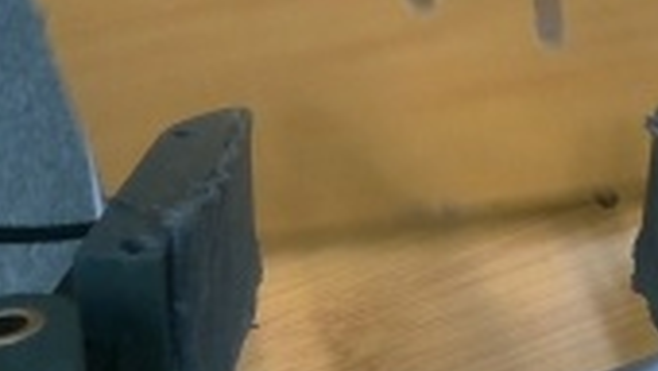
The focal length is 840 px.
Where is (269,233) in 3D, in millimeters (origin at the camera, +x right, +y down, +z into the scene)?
(-9, 7, 127)

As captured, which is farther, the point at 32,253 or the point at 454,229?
the point at 32,253

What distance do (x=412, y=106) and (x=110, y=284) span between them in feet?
0.185

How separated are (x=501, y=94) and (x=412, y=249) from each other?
0.088 feet

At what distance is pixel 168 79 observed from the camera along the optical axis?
11.9cm

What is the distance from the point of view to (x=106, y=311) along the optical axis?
0.072 metres

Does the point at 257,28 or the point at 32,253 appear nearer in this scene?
the point at 257,28

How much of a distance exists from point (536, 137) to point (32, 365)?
73mm

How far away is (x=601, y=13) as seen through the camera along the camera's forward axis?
103 millimetres

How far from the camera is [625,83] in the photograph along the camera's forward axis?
10.7cm

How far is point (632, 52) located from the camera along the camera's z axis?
10.5cm

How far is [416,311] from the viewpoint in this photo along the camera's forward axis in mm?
119

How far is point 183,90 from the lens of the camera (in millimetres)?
120

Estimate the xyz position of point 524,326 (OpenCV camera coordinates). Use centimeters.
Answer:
(2.7, 1.9, 11.5)

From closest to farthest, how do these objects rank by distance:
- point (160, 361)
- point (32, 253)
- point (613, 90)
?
point (160, 361) → point (613, 90) → point (32, 253)

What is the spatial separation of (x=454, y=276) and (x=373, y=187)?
1.7cm

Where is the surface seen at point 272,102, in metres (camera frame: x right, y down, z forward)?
(-0.008, -0.012, 0.118)

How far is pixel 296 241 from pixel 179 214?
5.4 cm

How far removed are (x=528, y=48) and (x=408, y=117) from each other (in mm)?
19

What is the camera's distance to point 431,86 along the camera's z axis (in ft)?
0.373

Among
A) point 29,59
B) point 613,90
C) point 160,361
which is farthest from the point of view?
point 29,59

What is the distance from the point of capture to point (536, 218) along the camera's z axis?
12.1cm
